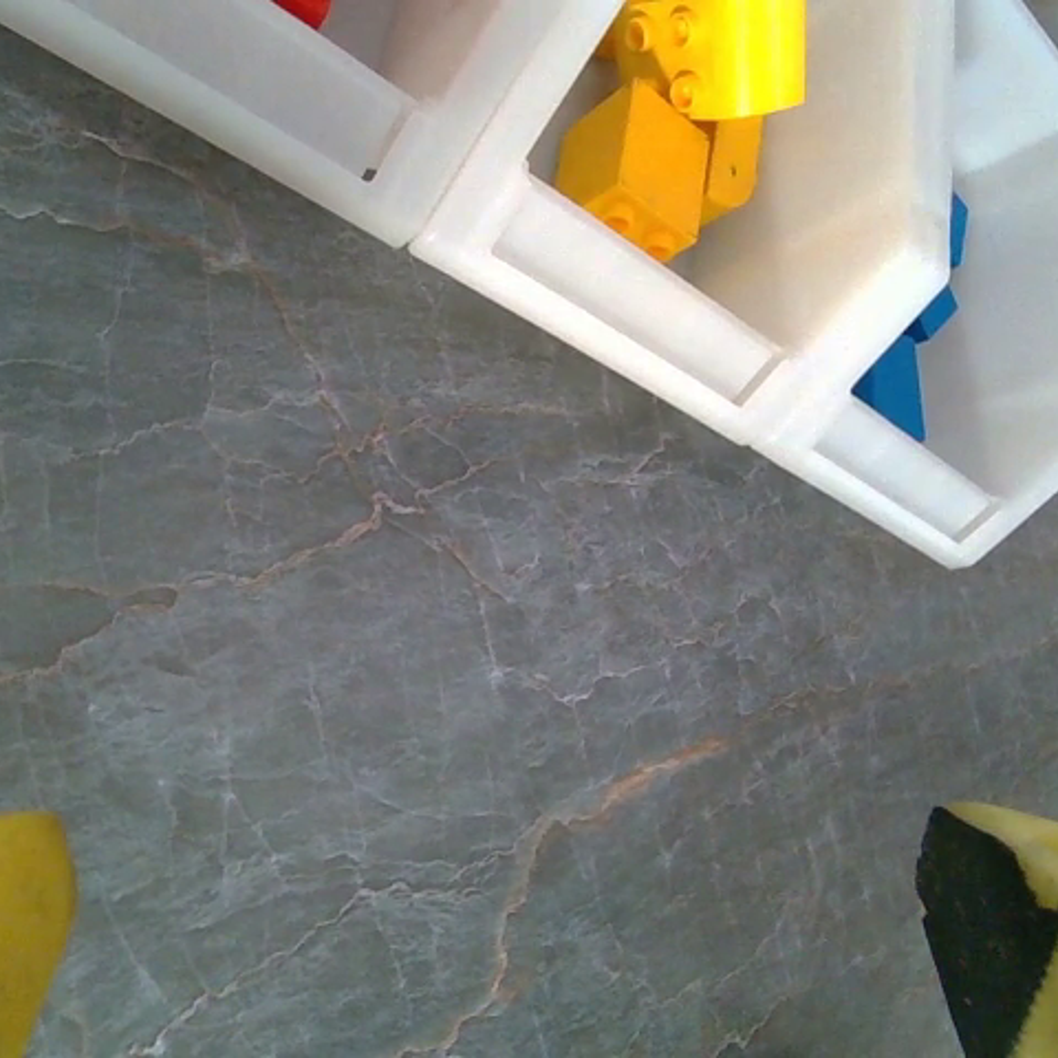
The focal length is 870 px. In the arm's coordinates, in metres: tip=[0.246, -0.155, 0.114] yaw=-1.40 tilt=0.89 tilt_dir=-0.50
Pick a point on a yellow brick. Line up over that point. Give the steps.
Yellow brick: pixel (633, 164)
Where the gripper would land: (183, 789)
Gap right in the image ≈ 0.099 m
Gap up in the image ≈ 0.161 m
Image right, in the arm's axes = (cos(yaw), sin(yaw)) = (cos(-1.40), sin(-1.40)) = (0.170, -0.985)
Image up, in the arm's axes = (-sin(yaw), cos(yaw)) = (0.985, 0.170)
Move = gap right × image right + gap up × image up = 0.099 × (0.170, -0.985) + 0.161 × (0.985, 0.170) = (0.175, -0.070) m
Target = tip + move = (0.246, -0.155) + (0.175, -0.070) = (0.421, -0.225) m
Length of the move = √(0.175² + (-0.070)²) = 0.188 m
Already lined up (within 0.02 m)? 0.188 ≥ 0.02, so no
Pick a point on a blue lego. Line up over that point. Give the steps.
Blue lego: pixel (889, 386)
Where the gripper would land: (183, 789)
Gap right in the image ≈ 0.219 m
Gap up in the image ≈ 0.123 m
Image right, in the arm's axes = (cos(yaw), sin(yaw)) = (cos(-1.40), sin(-1.40)) = (0.170, -0.985)
Image up, in the arm's axes = (-sin(yaw), cos(yaw)) = (0.985, 0.170)
Move = gap right × image right + gap up × image up = 0.219 × (0.170, -0.985) + 0.123 × (0.985, 0.170) = (0.158, -0.195) m
Target = tip + move = (0.246, -0.155) + (0.158, -0.195) = (0.404, -0.350) m
Length of the move = √(0.158² + (-0.195)²) = 0.251 m
Already lined up (within 0.02 m)? 0.251 ≥ 0.02, so no
